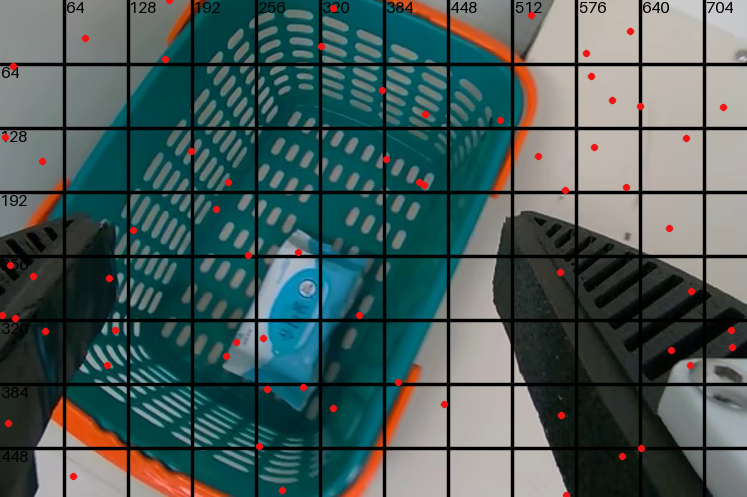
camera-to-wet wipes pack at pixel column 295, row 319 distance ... 48 cm.
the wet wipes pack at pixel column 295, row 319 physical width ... 7 cm.
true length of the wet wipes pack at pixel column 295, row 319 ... 14 cm.
